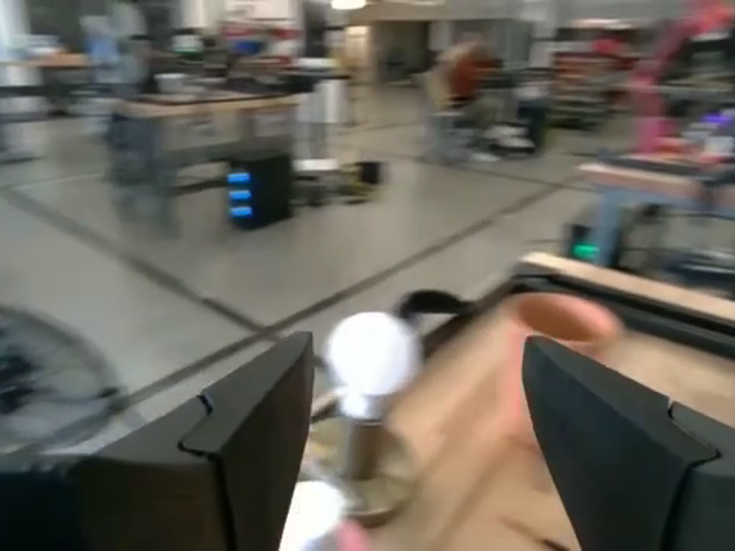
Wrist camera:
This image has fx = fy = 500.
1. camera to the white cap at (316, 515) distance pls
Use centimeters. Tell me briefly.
The white cap at (316, 515) appears at a camera distance of 18.3 cm.
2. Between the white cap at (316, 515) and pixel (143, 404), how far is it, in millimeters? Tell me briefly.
A string stretched from pixel (143, 404) to the white cap at (316, 515) would measure 1810 mm.
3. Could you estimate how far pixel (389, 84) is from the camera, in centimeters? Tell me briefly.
The estimated depth of pixel (389, 84) from the camera is 589.1 cm.
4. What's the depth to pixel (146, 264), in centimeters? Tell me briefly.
In camera coordinates, pixel (146, 264) has a depth of 294.4 cm.
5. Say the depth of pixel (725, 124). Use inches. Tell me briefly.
Pixel (725, 124) has a depth from the camera of 62.4 in.
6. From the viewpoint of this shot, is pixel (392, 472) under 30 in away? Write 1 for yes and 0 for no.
1
